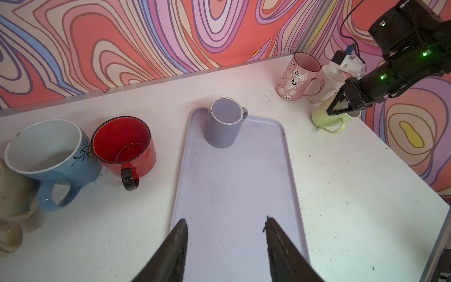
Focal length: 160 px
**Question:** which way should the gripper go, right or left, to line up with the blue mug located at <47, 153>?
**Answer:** left

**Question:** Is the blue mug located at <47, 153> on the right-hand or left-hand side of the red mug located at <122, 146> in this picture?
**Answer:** left

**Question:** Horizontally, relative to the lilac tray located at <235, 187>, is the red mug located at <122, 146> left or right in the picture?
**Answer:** left

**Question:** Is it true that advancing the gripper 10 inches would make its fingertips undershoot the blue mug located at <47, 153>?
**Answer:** No

